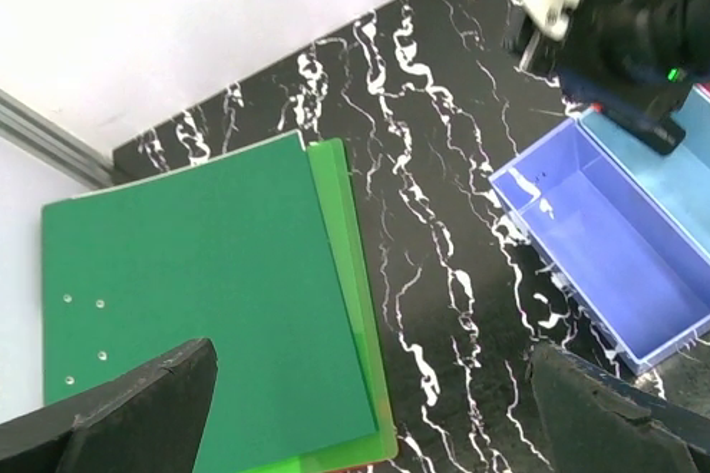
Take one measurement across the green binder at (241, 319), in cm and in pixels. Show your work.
Real size ≈ 30.2 cm
Edges: (44, 358), (368, 295)
Size in pixels = √((368 - 44)² + (358 - 295)²) = 330 px
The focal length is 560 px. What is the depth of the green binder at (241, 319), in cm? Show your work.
Depth = focal length · real size / size in pixels = 560 · 30.2 / 330 = 51.2 cm
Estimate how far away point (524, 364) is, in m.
0.434
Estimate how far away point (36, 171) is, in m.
0.605
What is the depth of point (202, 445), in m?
0.463
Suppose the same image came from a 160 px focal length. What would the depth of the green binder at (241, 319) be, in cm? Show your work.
Depth = focal length · real size / size in pixels = 160 · 30.2 / 330 = 14.6 cm
